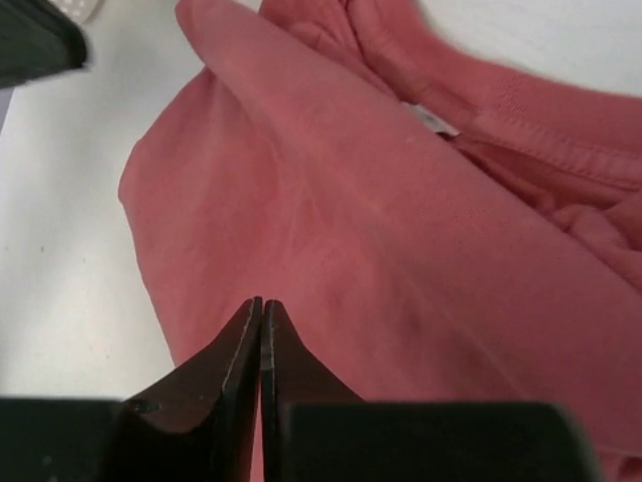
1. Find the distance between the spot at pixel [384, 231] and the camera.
0.162m
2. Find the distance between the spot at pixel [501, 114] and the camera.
0.191m
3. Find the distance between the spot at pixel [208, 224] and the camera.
0.260m
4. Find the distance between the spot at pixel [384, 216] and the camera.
0.161m
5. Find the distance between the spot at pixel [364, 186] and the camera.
0.167m
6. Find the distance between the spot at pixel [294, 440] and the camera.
0.034m
